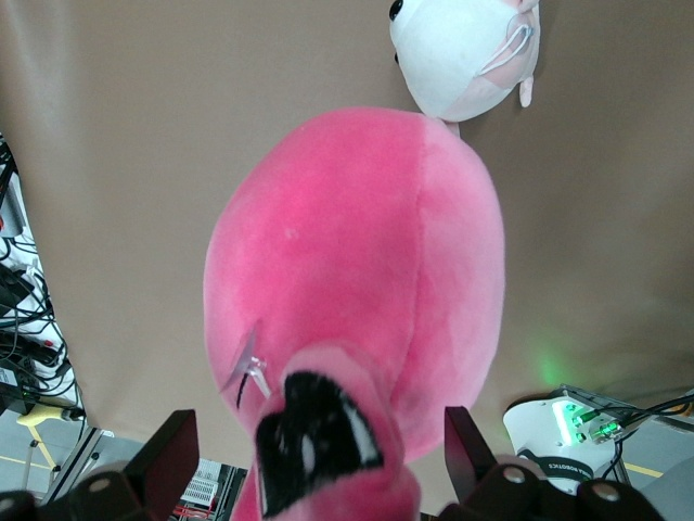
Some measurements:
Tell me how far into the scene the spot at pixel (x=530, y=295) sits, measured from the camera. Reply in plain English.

The spot at pixel (x=530, y=295) has a depth from the camera of 65.0 cm.

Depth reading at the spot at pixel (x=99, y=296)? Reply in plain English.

The camera is separated from the spot at pixel (x=99, y=296) by 80.3 cm.

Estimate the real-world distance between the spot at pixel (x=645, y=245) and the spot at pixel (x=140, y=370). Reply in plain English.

The direct distance between the spot at pixel (x=645, y=245) and the spot at pixel (x=140, y=370) works out to 100.4 cm.

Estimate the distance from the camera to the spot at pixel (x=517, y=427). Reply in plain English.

Relative to the camera, the spot at pixel (x=517, y=427) sits at a depth of 80.0 cm.

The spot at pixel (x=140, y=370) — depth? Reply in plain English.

From the lens, the spot at pixel (x=140, y=370) is about 95.8 cm away.

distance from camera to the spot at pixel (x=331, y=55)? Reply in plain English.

The depth of the spot at pixel (x=331, y=55) is 46.6 cm.

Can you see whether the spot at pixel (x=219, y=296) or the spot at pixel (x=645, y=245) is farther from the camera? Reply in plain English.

Given the spot at pixel (x=219, y=296) and the spot at pixel (x=645, y=245), the farther one from the lens is the spot at pixel (x=645, y=245).

